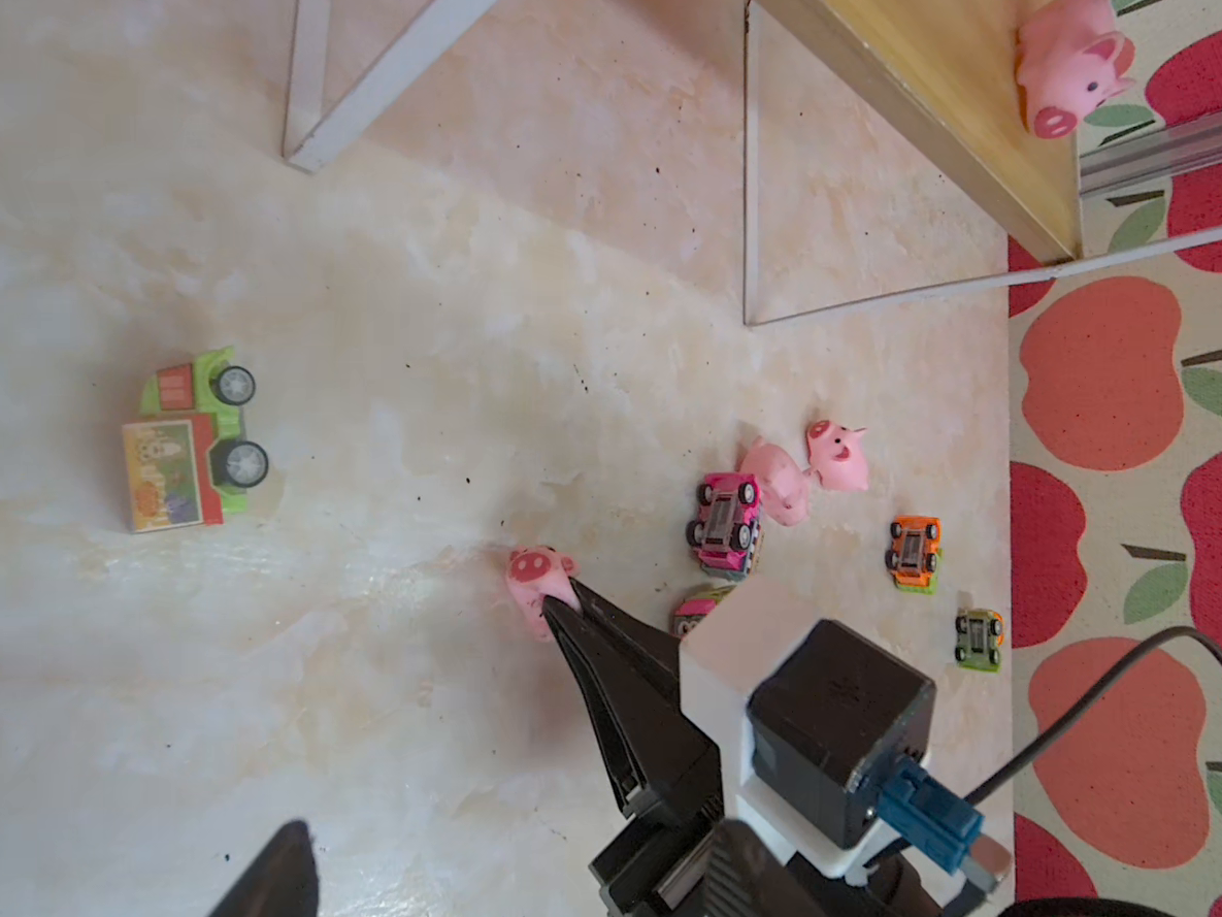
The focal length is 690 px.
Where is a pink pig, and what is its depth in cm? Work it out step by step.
Location: (1079, 54)
Endpoints: (1042, 7), (1094, 110)
Size in pixels = sqrt((1094 - 1042)^2 + (110 - 7)^2) = 115 px
Physical size: about 4.1 cm
Distance from the camera = focal length * physical size / size in pixels = 690 * 4.1 / 115 = 24.6 cm
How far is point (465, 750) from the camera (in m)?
0.28
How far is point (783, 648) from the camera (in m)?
0.18
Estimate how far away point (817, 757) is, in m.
0.16
